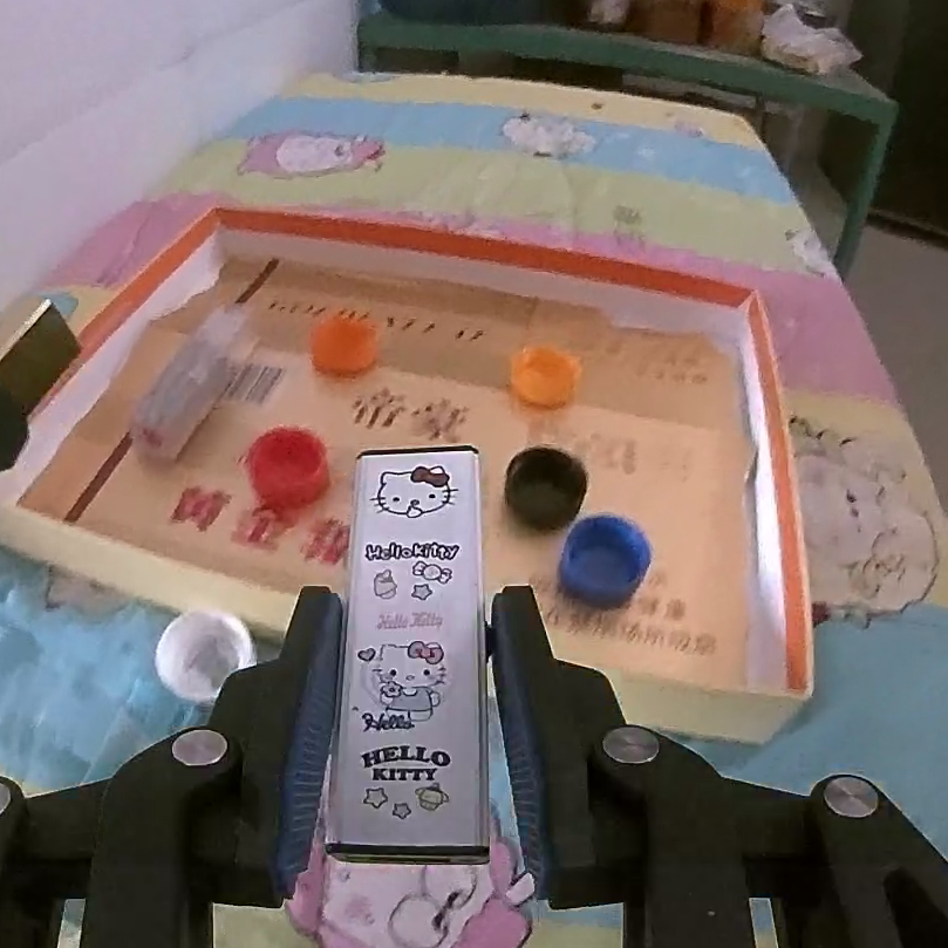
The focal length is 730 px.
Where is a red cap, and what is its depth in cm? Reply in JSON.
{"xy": [288, 466], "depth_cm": 27.0}
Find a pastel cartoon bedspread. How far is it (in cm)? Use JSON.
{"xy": [552, 168], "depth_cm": 52.6}
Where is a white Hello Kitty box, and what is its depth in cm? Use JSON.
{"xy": [409, 638], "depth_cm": 11.6}
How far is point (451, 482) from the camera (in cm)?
13.7
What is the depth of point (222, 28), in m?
0.576
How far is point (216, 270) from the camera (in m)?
0.395
